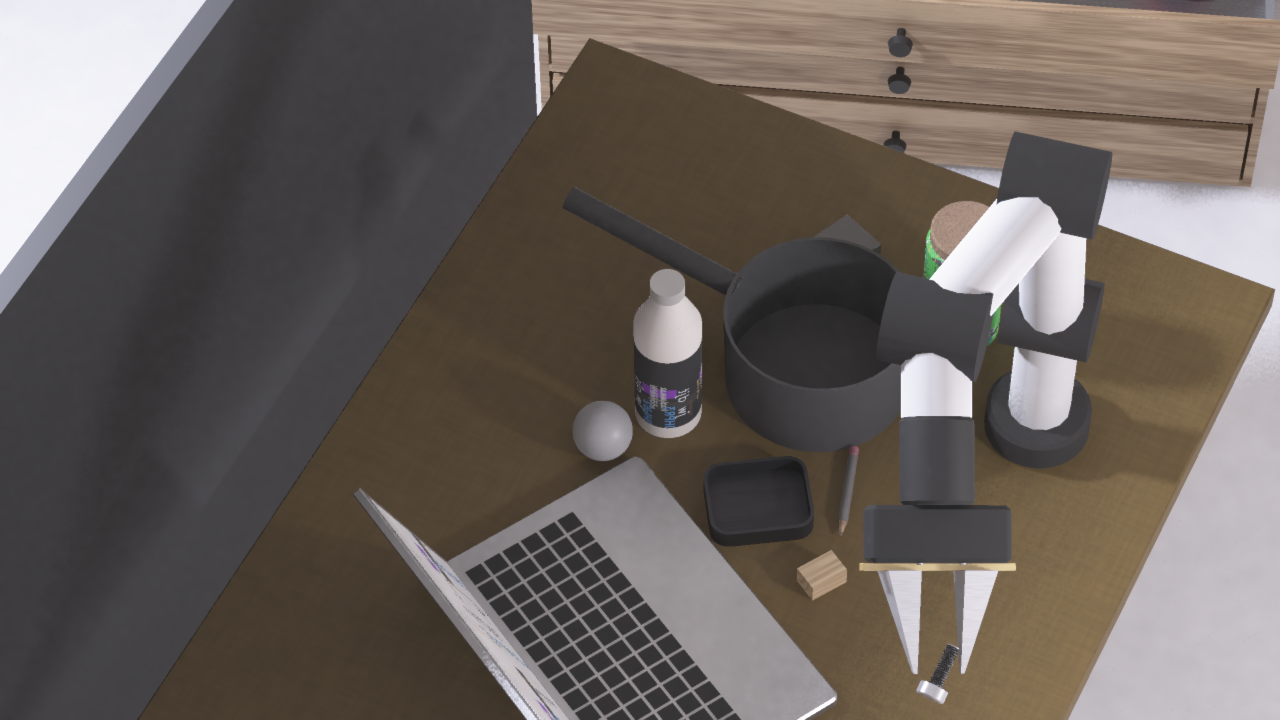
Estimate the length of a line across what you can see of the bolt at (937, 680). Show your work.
Actual size ≈ 4.6 cm
Opposite edges: (928, 699), (954, 646)
Size in the image = √((954 - 928)² + (699 - 646)²) = 59 px
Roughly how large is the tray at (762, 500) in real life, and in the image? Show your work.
Actual size ≈ 9.3 cm
Opposite edges: (706, 506), (811, 495)
Size in the image = √((811 - 706)² + (506 - 495)²) = 106 px
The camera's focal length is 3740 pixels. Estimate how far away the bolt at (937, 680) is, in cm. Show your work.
Distance from the camera = focal length × actual size / size in the image = 3740 × 4.6 / 59 = 291.6 cm
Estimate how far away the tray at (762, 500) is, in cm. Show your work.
Distance from the camera = focal length × actual size / size in the image = 3740 × 9.3 / 106 = 328.1 cm
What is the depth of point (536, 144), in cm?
351.8
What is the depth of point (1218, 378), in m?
3.35
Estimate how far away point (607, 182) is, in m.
3.49
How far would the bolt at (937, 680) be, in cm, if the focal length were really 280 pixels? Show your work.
Distance from the camera = focal length × actual size / size in the image = 280 × 4.6 / 59 = 21.8 cm
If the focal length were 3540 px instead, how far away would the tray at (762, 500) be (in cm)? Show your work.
Distance from the camera = focal length × actual size / size in the image = 3540 × 9.3 / 106 = 310.6 cm
